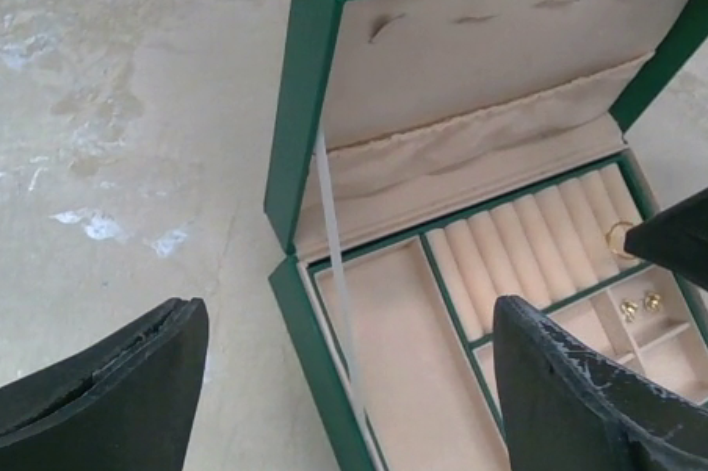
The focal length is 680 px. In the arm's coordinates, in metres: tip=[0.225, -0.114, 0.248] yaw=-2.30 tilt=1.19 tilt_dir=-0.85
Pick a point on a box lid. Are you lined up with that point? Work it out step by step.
Box lid: pixel (472, 8)
Going straight down, the gripper lands at: (233, 386)
Gap right in the image ≈ 0.061 m
Gap up in the image ≈ 0.128 m
Image right, in the arm's axes = (cos(yaw), sin(yaw)) = (cos(-2.30), sin(-2.30)) = (-0.666, -0.746)
Image up, in the arm's axes = (-sin(yaw), cos(yaw)) = (0.746, -0.666)
Move = gap right × image right + gap up × image up = 0.061 × (-0.666, -0.746) + 0.128 × (0.746, -0.666) = (0.055, -0.131) m
Target = tip + move = (0.225, -0.114) + (0.055, -0.131) = (0.280, -0.245) m
Length of the move = √(0.055² + (-0.131)²) = 0.142 m
Lined up (within 0.02 m)? 0.142 ≥ 0.02, so no
